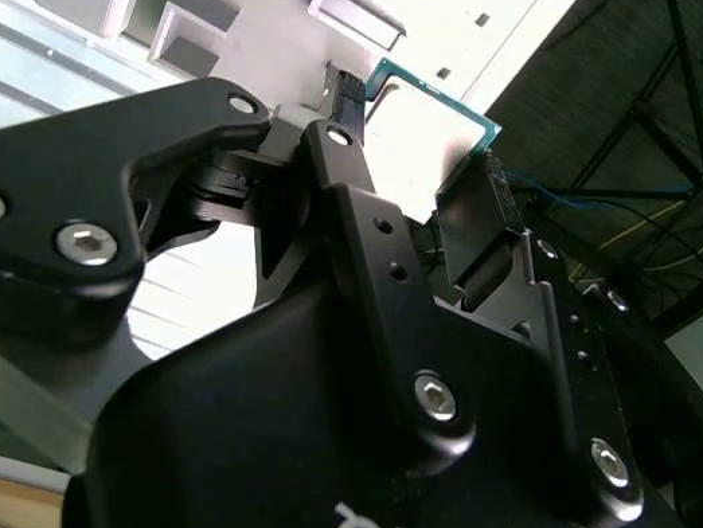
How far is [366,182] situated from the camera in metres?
0.103

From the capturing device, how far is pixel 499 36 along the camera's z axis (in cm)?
32.3

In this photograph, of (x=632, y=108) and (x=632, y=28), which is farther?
(x=632, y=108)

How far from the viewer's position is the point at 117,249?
0.225ft

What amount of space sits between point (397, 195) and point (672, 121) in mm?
1317

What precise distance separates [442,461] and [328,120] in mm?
77

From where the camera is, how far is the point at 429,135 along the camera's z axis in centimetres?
14.7

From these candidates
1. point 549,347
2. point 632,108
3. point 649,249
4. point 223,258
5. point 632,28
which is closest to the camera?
point 549,347

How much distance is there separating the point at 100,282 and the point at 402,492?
0.044 m

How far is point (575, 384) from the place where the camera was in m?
0.084

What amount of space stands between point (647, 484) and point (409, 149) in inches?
3.90

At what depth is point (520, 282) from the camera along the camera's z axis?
11.3 cm

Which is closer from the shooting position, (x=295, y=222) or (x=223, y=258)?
(x=295, y=222)

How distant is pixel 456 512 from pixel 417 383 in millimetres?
16

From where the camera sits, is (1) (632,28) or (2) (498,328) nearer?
(2) (498,328)

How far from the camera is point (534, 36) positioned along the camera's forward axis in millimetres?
319

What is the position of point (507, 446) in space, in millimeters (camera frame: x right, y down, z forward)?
(23, 26, 77)

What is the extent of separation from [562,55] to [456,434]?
49.00 inches

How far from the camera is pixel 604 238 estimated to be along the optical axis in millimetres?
1436

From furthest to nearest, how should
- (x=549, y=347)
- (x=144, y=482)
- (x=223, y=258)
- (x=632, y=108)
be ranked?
(x=632, y=108)
(x=223, y=258)
(x=549, y=347)
(x=144, y=482)

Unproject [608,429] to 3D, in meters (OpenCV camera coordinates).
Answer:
(0.039, 0.025, 0.080)

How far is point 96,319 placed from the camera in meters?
0.067

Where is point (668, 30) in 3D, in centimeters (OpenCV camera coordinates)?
(67.6, -49.8, 107.7)
